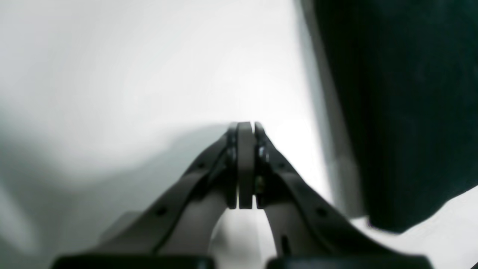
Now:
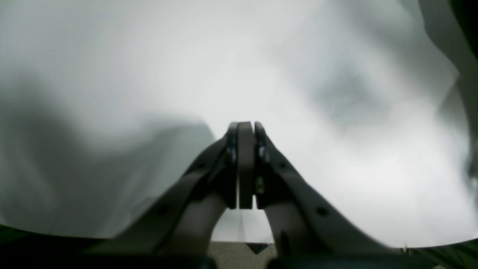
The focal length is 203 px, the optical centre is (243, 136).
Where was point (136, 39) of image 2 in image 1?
out of view
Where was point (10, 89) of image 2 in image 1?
out of view
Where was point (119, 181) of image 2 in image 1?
out of view
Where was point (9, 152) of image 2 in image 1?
out of view
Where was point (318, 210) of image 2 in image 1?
on the gripper
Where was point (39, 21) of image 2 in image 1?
out of view
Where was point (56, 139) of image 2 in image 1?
out of view
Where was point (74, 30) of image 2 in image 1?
out of view
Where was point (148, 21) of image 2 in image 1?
out of view
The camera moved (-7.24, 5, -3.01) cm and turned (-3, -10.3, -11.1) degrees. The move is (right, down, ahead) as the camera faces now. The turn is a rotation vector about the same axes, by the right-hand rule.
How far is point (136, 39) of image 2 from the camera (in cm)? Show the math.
Same point in image 1: out of view, so can't triangulate
Depth by eye ≈ 16.9 cm
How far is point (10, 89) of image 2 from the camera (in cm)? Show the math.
Same point in image 1: out of view, so can't triangulate
Depth by eye ≈ 17.5 cm
